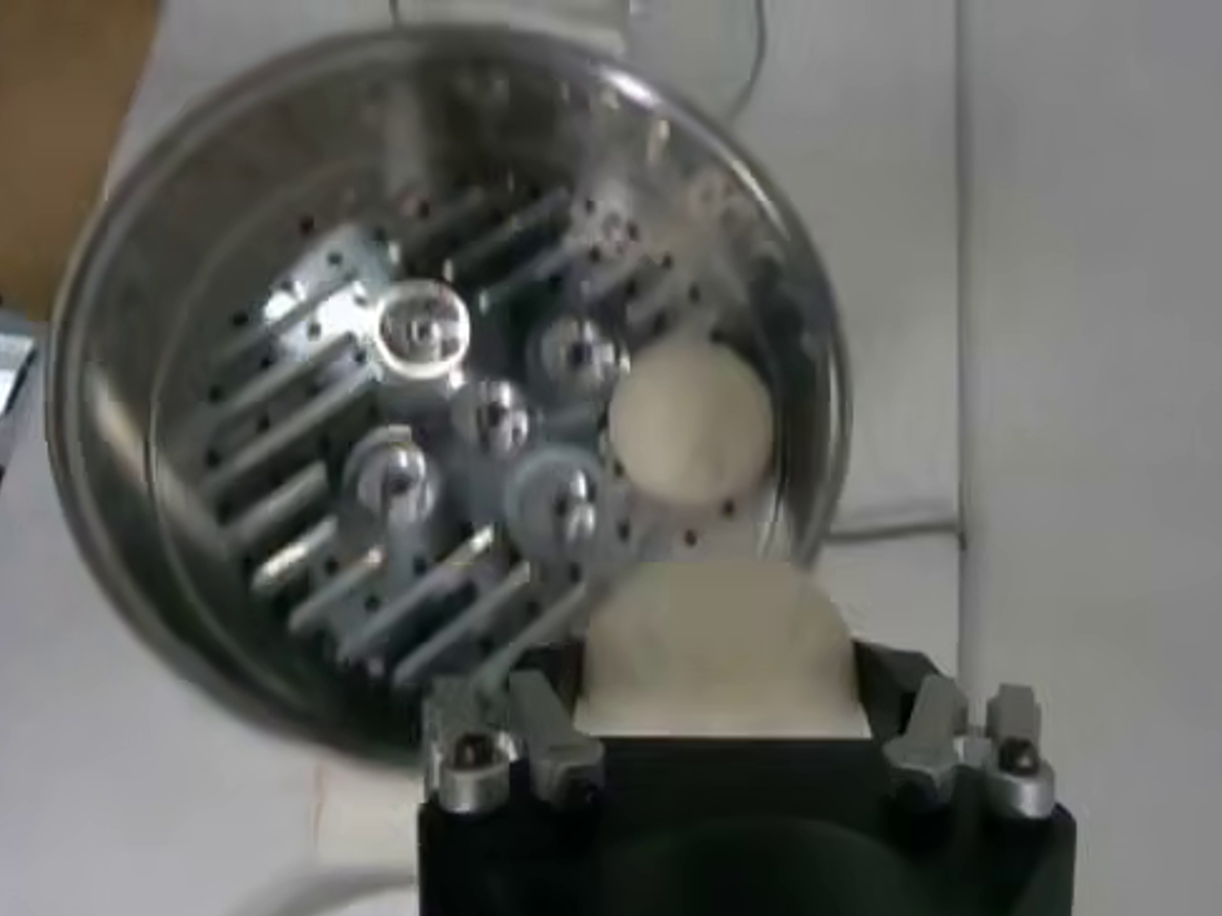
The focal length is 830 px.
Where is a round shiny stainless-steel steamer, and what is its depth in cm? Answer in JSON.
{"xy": [395, 254], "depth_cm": 38.9}
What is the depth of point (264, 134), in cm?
33.9
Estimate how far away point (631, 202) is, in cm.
41.3
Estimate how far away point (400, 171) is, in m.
0.40
